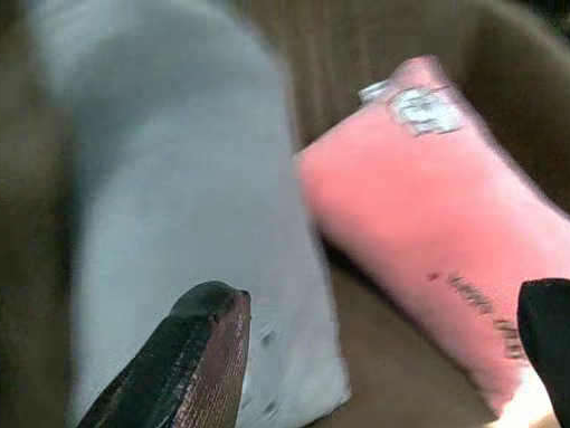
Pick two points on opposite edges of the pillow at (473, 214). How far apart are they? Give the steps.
True span ≈ 20.2 cm
Edges: (390, 293), (519, 171)
Span in the image = √((519 - 390)² + (293 - 171)²) = 178 px
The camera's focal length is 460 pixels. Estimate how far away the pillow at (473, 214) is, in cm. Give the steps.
Depth = focal length × true span / span in the image = 460 × 20.2 / 178 = 52.2 cm
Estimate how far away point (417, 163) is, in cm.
50.2
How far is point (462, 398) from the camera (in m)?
0.474
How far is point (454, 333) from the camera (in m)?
0.490
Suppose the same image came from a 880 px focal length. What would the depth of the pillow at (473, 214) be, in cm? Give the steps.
Depth = focal length × true span / span in the image = 880 × 20.2 / 178 = 99.9 cm
